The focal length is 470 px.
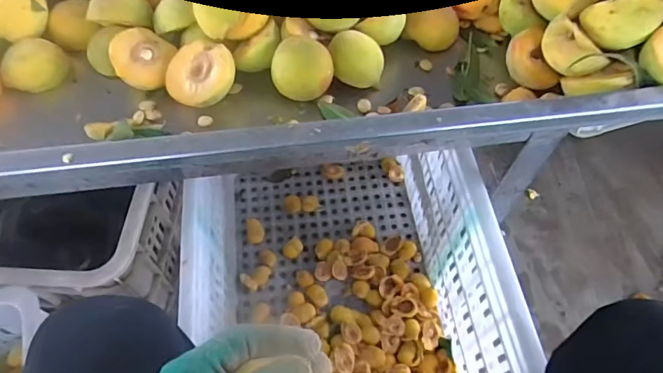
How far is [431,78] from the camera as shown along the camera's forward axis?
1.639 feet

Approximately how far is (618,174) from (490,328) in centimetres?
56.4

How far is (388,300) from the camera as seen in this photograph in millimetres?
738

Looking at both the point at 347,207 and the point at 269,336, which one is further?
the point at 347,207

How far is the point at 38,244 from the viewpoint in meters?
0.631

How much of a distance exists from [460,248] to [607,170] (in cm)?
48.9

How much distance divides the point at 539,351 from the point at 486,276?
0.102 m

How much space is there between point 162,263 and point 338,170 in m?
0.366

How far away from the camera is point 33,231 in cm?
62.7

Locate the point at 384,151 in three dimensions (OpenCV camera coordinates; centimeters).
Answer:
(5.3, -3.5, 47.1)

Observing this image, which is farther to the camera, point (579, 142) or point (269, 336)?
point (579, 142)

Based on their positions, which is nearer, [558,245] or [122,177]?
[122,177]

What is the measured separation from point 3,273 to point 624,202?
38.54 inches

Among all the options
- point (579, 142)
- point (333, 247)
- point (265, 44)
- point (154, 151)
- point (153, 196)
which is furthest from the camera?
point (579, 142)

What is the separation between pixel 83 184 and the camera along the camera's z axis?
454 mm

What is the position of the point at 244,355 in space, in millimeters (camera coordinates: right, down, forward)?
(-49, 95, 265)

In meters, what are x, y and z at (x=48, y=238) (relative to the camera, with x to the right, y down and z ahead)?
(-0.384, 0.070, 0.641)

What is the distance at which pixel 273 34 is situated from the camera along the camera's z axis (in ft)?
1.493

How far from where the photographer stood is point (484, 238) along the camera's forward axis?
0.543 metres

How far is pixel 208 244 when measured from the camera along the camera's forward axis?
574 mm

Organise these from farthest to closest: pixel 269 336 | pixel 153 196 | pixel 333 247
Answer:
pixel 333 247 > pixel 153 196 > pixel 269 336

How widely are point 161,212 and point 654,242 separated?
2.744 ft

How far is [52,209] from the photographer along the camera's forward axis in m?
0.652
